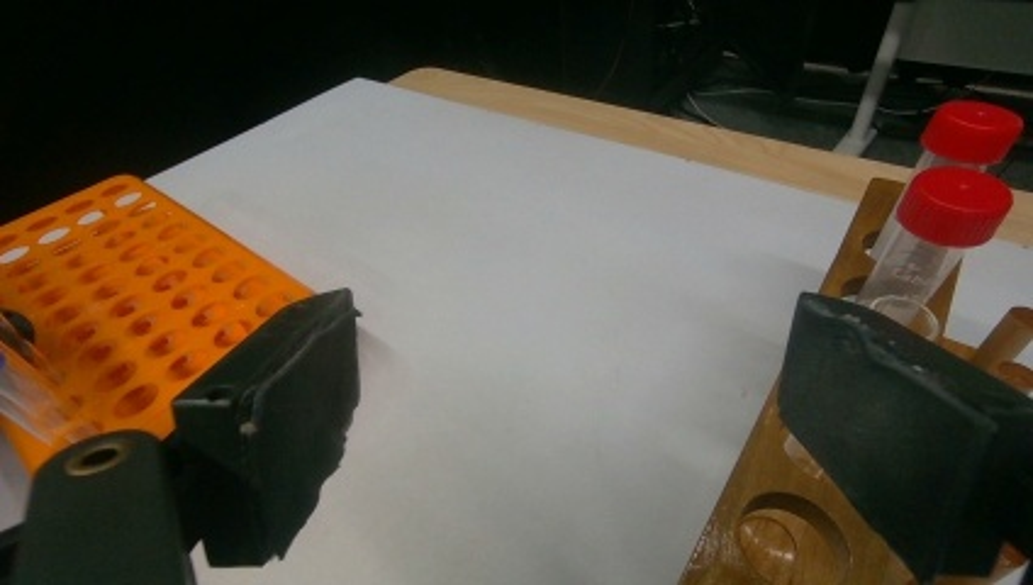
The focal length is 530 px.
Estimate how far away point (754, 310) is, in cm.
28.2
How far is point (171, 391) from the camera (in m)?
0.219
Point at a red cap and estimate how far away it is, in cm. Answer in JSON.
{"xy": [956, 203], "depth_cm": 12.6}
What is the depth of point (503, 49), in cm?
157.9
